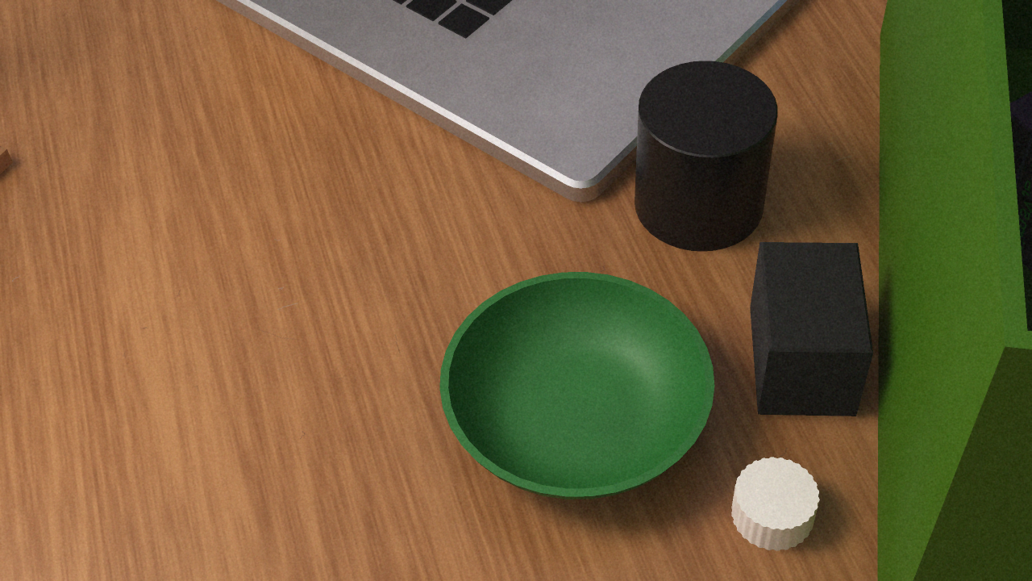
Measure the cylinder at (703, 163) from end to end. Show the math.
Real size ≈ 7.2 cm
Edge pixels: (697, 250), (711, 62)
Apparent size = sqrt((711 - 697)^2 + (250 - 62)^2) = 189 px
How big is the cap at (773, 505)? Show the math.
Real size ≈ 3.0 cm
Edge pixels: (763, 547), (785, 460)
Apparent size = sqrt((785 - 763)^2 + (547 - 460)^2) = 90 px
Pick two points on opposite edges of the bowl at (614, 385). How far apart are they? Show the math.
Real size ≈ 9.4 cm
Edge pixels: (439, 385), (713, 385)
Apparent size = 713 - 439 = 274 px
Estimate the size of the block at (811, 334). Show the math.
Real size ≈ 6.0 cm
Edge pixels: (811, 243), (811, 415)
Apparent size = 415 - 243 = 172 px
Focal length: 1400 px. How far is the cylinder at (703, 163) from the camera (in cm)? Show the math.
Depth = focal length * real size / apparent size = 1400 * 7.2 / 189 = 53.3 cm
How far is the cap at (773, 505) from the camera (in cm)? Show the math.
Depth = focal length * real size / apparent size = 1400 * 3.0 / 90 = 46.7 cm
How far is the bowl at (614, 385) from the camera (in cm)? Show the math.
Depth = focal length * real size / apparent size = 1400 * 9.4 / 274 = 48.0 cm
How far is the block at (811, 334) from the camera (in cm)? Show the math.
Depth = focal length * real size / apparent size = 1400 * 6.0 / 172 = 48.8 cm
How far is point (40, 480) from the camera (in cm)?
49.2
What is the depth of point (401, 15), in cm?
62.3
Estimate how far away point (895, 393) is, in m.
0.460
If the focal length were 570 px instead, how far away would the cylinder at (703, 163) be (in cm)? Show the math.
Depth = focal length * real size / apparent size = 570 * 7.2 / 189 = 21.7 cm
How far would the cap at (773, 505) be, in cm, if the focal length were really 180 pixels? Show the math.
Depth = focal length * real size / apparent size = 180 * 3.0 / 90 = 6.0 cm
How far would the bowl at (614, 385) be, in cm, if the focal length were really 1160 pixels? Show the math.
Depth = focal length * real size / apparent size = 1160 * 9.4 / 274 = 39.8 cm
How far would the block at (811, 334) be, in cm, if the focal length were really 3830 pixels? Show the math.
Depth = focal length * real size / apparent size = 3830 * 6.0 / 172 = 133.6 cm
